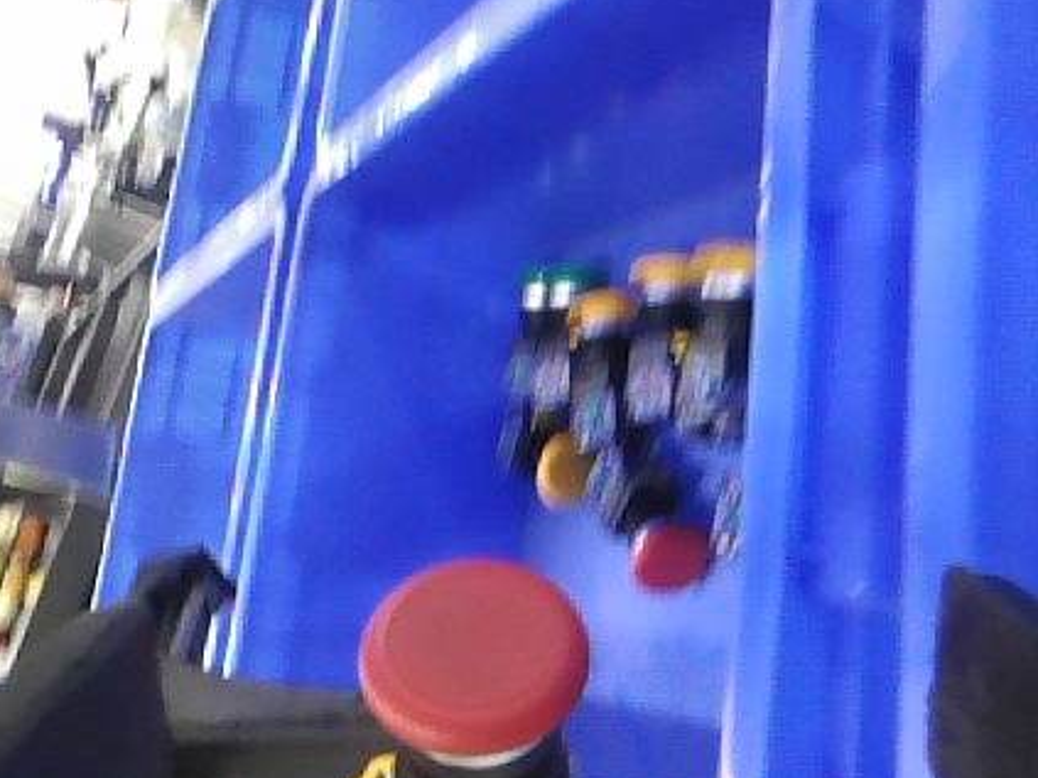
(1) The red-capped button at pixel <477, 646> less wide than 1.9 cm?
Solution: no
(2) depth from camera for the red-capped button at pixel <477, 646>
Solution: The red-capped button at pixel <477, 646> sits about 20.0 cm away.
